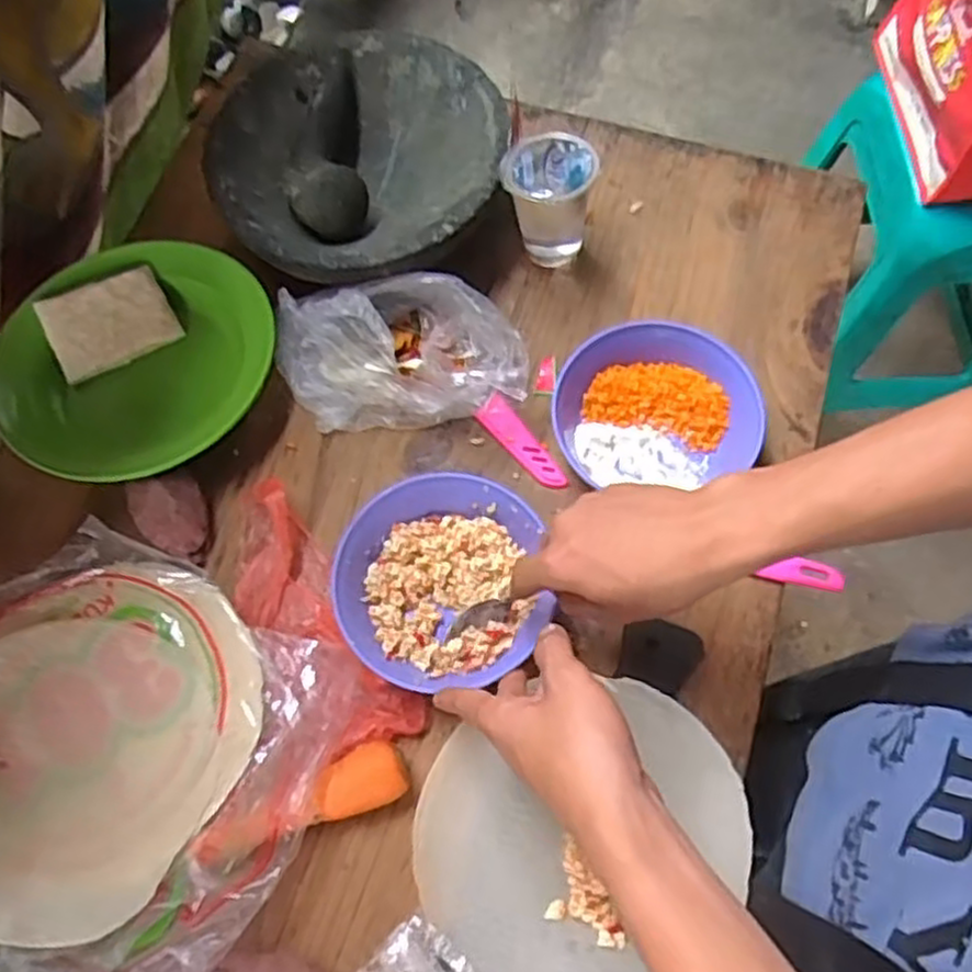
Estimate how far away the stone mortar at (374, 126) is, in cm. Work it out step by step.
Edges: (205, 147), (508, 147)
Real span ≈ 24.8 cm
Apparent span = 508 − 205 = 303 px
Focal length ≈ 820 px
Distance from the camera = focal length × real span / apparent span = 820 × 24.8 / 303 = 67.1 cm
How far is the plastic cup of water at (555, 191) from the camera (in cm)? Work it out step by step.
Edges: (549, 132), (549, 268)
Real span ≈ 10.9 cm
Apparent span = 268 − 132 = 136 px
Distance from the camera = focal length × real span / apparent span = 820 × 10.9 / 136 = 65.7 cm
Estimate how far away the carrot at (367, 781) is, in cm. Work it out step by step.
Edges: (315, 801), (407, 770)
Real span ≈ 6.2 cm
Apparent span = √((407 − 315)² + (801 − 770)²) = 97 px
Distance from the camera = focal length × real span / apparent span = 820 × 6.2 / 97 = 52.4 cm
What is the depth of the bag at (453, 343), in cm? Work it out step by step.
Edges: (277, 367), (521, 335)
Real span ≈ 18.7 cm
Apparent span = √((521 − 277)² + (367 − 335)²) = 246 px
Distance from the camera = focal length × real span / apparent span = 820 × 18.7 / 246 = 62.3 cm
